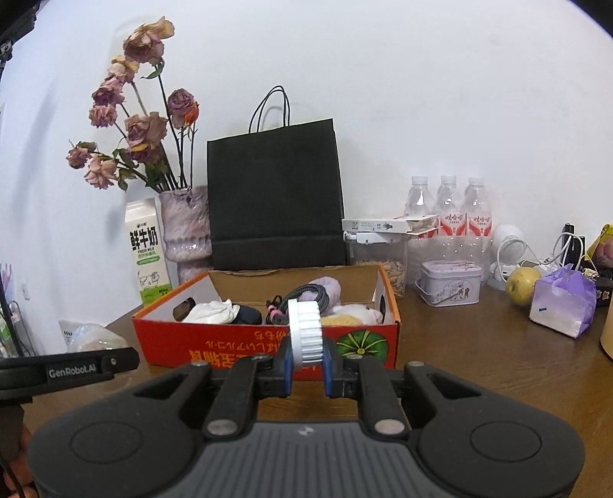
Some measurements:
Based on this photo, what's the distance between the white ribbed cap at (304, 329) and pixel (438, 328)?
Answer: A string stretched from the white ribbed cap at (304, 329) to pixel (438, 328) would measure 32.3 centimetres.
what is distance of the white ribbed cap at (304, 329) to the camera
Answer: Looking through the camera, the white ribbed cap at (304, 329) is about 12.9 centimetres away.
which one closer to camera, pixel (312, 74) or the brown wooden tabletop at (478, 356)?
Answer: Depth-wise, of pixel (312, 74) and the brown wooden tabletop at (478, 356), the nearer is the brown wooden tabletop at (478, 356).
